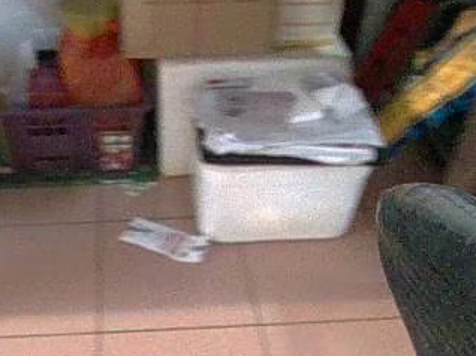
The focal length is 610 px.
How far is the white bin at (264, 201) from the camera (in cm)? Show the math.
True size ≈ 28.8 cm
Endpoints: (195, 195), (354, 209)
Size in the image = √((354 − 195)² + (209 − 195)²) = 160 px
Depth = focal length × true size ÷ size in the image = 610 × 28.8 ÷ 160 = 109.8 cm
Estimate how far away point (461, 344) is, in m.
0.079
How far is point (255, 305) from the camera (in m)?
1.039
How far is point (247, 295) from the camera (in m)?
1.056
